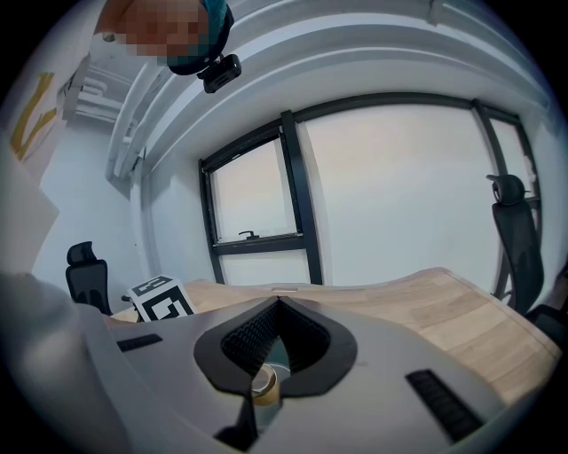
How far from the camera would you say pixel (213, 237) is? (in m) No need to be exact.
1.05 metres

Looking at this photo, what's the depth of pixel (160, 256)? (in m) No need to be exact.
1.07 metres

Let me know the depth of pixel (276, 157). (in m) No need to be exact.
0.84 metres

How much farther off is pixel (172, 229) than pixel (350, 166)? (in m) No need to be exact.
0.19 metres

